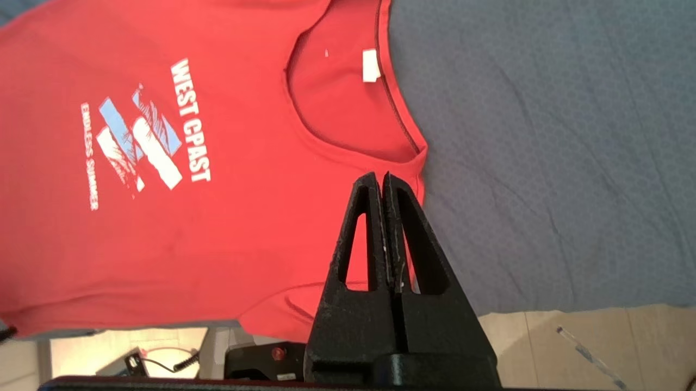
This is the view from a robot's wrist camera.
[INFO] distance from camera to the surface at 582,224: 28.4 centimeters.
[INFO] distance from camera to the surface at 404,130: 30.9 centimeters.
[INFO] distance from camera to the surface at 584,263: 29.4 centimeters.
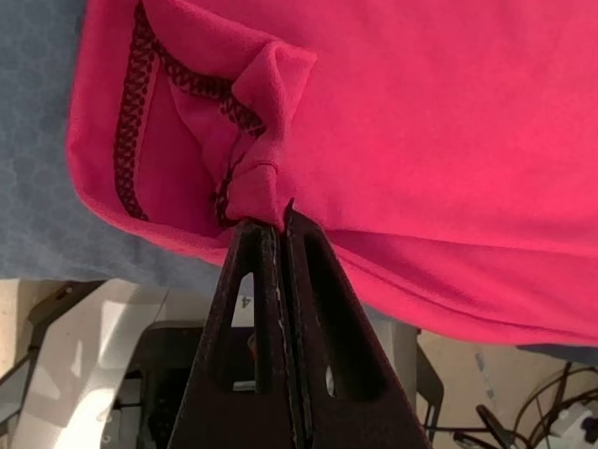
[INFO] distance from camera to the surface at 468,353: 107.9 centimeters.
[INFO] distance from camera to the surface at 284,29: 16.0 centimeters.
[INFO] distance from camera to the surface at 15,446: 50.2 centimeters.
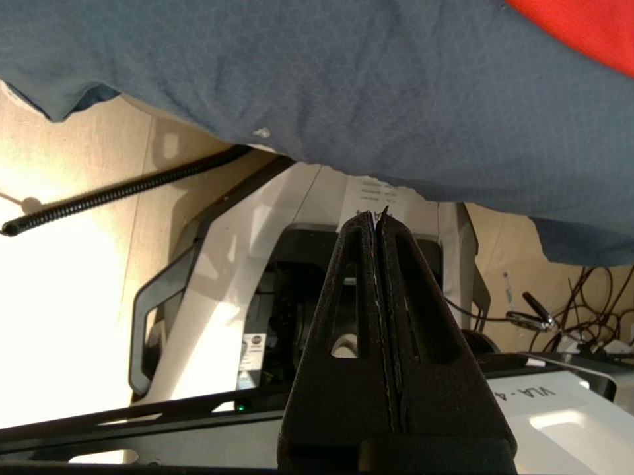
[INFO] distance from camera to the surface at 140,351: 57.1 centimeters.
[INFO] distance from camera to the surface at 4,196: 65.2 centimeters.
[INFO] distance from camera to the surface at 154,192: 72.0 centimeters.
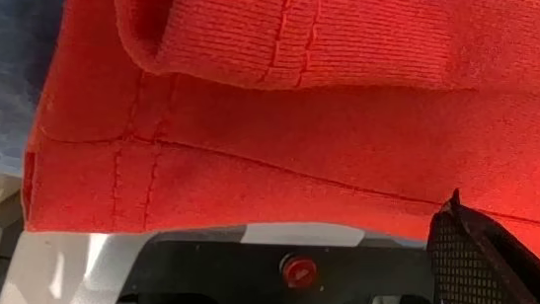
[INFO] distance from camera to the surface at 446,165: 14.3 centimeters.
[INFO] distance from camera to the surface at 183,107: 11.3 centimeters.
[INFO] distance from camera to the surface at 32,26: 9.5 centimeters.
